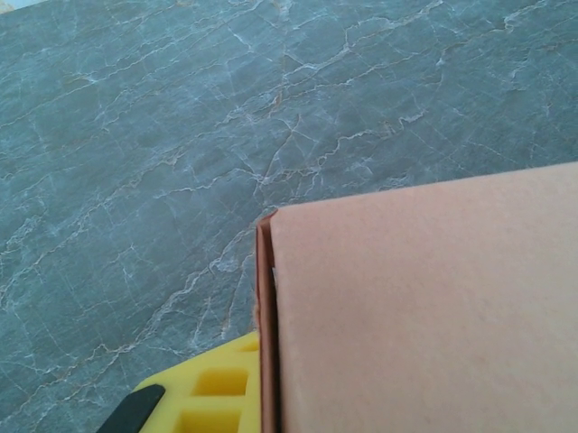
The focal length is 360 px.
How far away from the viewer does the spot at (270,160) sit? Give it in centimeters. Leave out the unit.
18.9
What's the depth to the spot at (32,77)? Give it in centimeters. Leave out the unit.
24.1
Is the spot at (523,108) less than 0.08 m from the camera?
no
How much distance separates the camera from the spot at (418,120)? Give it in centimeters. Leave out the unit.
18.8
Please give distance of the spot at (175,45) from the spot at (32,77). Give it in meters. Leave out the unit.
0.102
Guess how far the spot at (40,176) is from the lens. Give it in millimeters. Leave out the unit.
204
